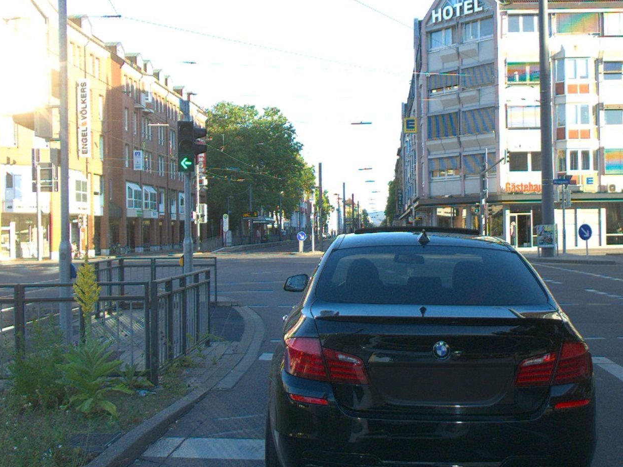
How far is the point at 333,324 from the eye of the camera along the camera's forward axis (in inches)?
151

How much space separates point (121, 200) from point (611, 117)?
43362 millimetres

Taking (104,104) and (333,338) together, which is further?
(104,104)

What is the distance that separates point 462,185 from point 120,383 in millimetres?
52436

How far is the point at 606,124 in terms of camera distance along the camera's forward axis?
201 ft

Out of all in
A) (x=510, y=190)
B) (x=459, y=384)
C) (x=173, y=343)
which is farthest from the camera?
(x=510, y=190)

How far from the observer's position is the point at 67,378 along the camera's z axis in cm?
697

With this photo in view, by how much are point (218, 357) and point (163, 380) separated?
114cm

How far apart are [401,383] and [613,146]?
56271 millimetres

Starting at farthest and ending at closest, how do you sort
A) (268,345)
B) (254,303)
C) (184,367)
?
(254,303) → (268,345) → (184,367)

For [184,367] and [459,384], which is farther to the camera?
[184,367]

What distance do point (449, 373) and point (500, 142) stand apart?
176ft

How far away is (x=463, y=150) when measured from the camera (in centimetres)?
5824

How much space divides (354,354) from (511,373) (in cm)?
77

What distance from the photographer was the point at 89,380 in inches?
255

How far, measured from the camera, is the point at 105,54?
2774 inches

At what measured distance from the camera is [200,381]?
7902 millimetres

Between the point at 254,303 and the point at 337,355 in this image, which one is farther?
the point at 254,303

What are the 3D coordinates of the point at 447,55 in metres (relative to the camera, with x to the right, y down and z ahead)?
(9.96, -12.40, 58.82)

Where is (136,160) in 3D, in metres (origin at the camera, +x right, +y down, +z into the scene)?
(-16.71, -6.70, 78.19)

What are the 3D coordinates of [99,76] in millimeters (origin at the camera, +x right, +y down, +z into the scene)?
(-18048, -12789, 69917)

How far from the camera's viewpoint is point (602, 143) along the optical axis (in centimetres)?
5602

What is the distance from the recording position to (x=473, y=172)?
5751cm
